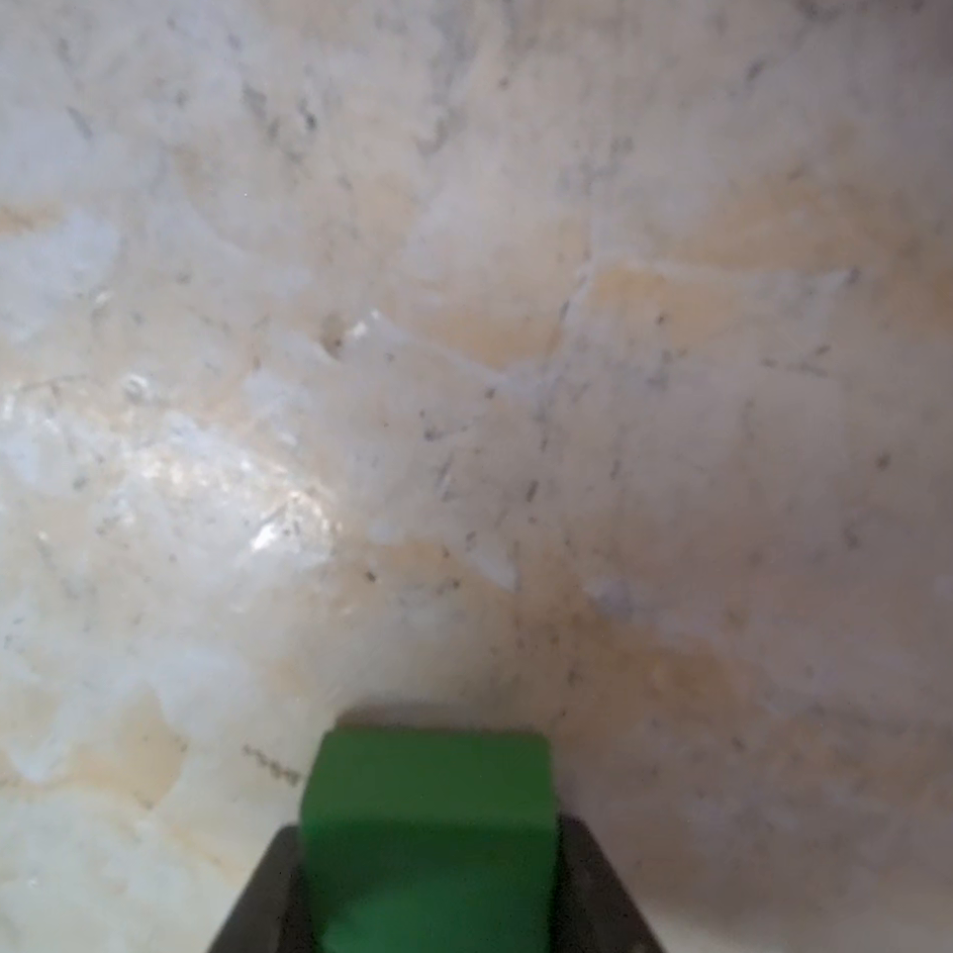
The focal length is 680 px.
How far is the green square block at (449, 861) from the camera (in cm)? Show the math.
Physical size ~ 3.1 cm
Edge pixels: (302, 856), (555, 866)
Size in the image = sqrt((555 - 302)**2 + (866 - 856)**2) = 253 px
Depth = focal length * physical size / size in the image = 680 * 3.1 / 253 = 8.3 cm
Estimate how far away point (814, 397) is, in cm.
7.7
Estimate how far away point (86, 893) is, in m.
0.114
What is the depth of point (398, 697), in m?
0.096
